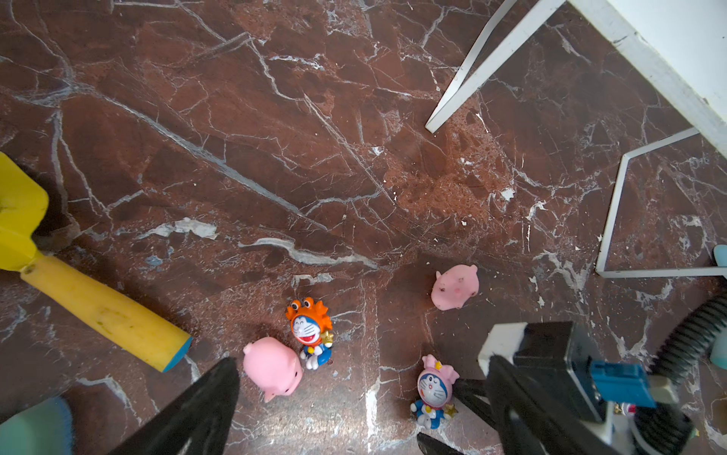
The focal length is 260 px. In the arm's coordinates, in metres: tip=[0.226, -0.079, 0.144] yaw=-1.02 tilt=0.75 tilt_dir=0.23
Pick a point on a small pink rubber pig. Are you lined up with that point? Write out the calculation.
Small pink rubber pig: pixel (271, 364)
Going straight down, the gripper lands at: (317, 331)
Error right in the picture: about -0.033 m
Error up in the picture: about -0.020 m
Picture right, in the arm's axes = (cos(yaw), sin(yaw)) = (cos(-1.02), sin(-1.02)) = (0.523, -0.852)
Picture up, in the arm's axes = (-sin(yaw), cos(yaw)) = (0.852, 0.523)
Move = error right * picture right + error up * picture up = -0.033 * (0.523, -0.852) + (-0.020) * (0.852, 0.523) = (-0.034, 0.018) m
Goal = tip + move = (0.226, -0.079) + (-0.034, 0.018) = (0.192, -0.061) m
Length of the move = sqrt((-0.034)^2 + 0.018^2) = 0.038 m
Lined up (within 0.02 m)? 0.038 >= 0.02, so no
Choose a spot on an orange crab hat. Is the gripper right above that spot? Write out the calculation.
Orange crab hat: pixel (309, 310)
Going straight down, the gripper lands at: (317, 331)
Error right in the picture: about -0.007 m
Error up in the picture: about 0.015 m
Picture right, in the arm's axes = (cos(yaw), sin(yaw)) = (cos(-1.02), sin(-1.02)) = (0.523, -0.852)
Picture up, in the arm's axes = (-sin(yaw), cos(yaw)) = (0.852, 0.523)
Move = error right * picture right + error up * picture up = -0.007 * (0.523, -0.852) + 0.015 * (0.852, 0.523) = (0.009, 0.014) m
Goal = tip + move = (0.226, -0.079) + (0.009, 0.014) = (0.235, -0.065) m
Length of the move = sqrt(0.009^2 + 0.014^2) = 0.017 m
Lined up (within 0.02 m)? 0.017 < 0.02, so yes
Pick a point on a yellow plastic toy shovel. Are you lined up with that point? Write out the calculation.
Yellow plastic toy shovel: pixel (147, 335)
Going straight down, the gripper lands at: (317, 331)
Error right in the picture: about -0.113 m
Error up in the picture: about 0.001 m
Picture right, in the arm's axes = (cos(yaw), sin(yaw)) = (cos(-1.02), sin(-1.02)) = (0.523, -0.852)
Picture up, in the arm's axes = (-sin(yaw), cos(yaw)) = (0.852, 0.523)
Move = error right * picture right + error up * picture up = -0.113 * (0.523, -0.852) + 0.001 * (0.852, 0.523) = (-0.058, 0.097) m
Goal = tip + move = (0.226, -0.079) + (-0.058, 0.097) = (0.168, 0.018) m
Length of the move = sqrt((-0.058)^2 + 0.097^2) = 0.113 m
Lined up (within 0.02 m)? 0.113 >= 0.02, so no
